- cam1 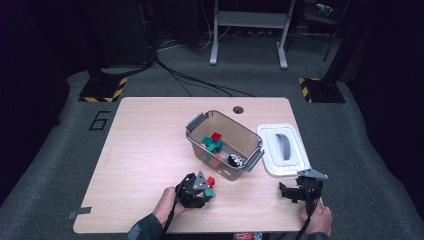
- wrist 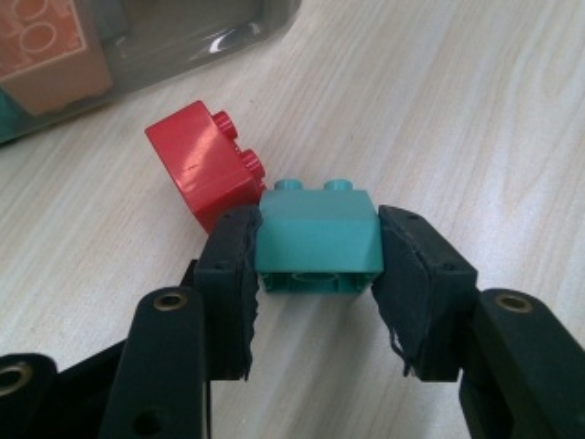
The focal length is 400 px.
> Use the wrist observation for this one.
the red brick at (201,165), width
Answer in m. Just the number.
0.019
